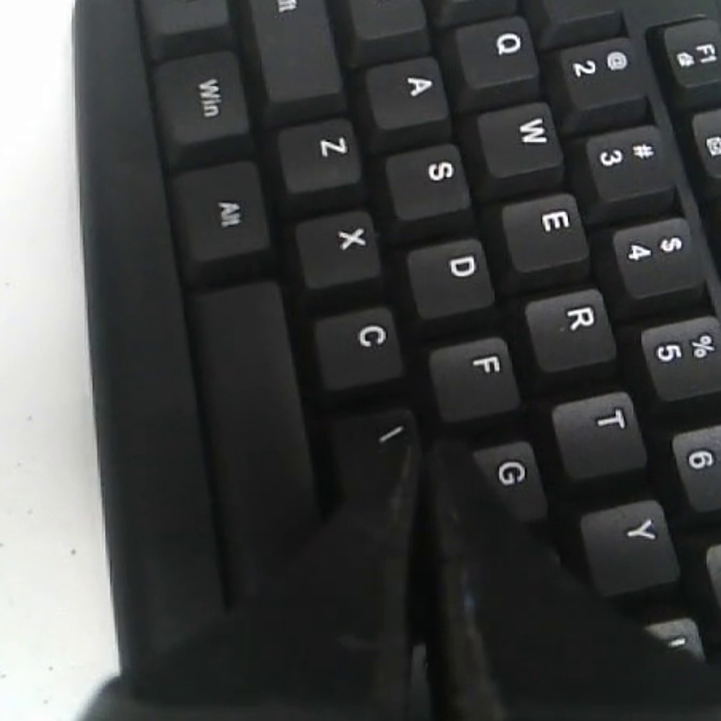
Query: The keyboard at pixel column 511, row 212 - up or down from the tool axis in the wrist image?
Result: up
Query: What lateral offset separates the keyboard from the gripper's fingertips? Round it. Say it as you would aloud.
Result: right: two centimetres
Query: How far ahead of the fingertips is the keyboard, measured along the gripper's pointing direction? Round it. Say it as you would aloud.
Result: four centimetres
